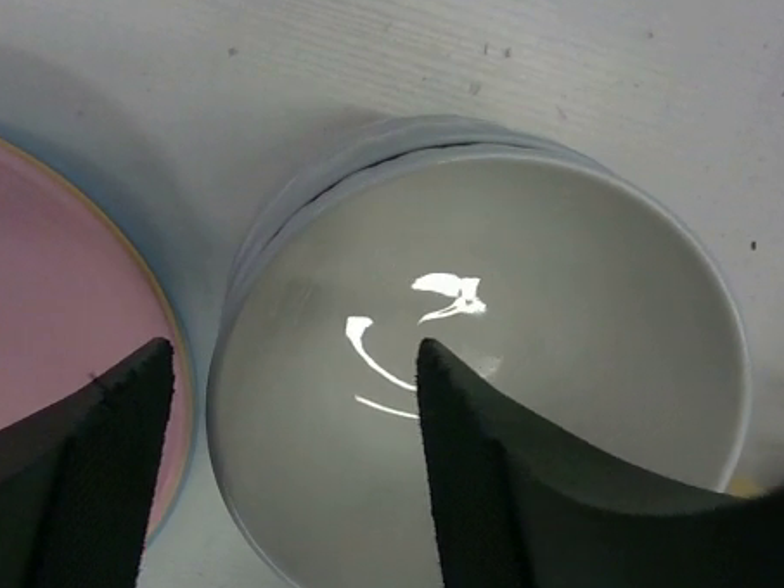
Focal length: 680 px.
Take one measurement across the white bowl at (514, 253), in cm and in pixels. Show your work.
Actual span ≈ 12.2 cm
Edges: (226, 497), (696, 243)
Apparent span = √((696 - 226)² + (497 - 243)²) = 534 px
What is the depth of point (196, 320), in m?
0.250
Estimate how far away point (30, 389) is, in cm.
24.9
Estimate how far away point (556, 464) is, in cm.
8.2
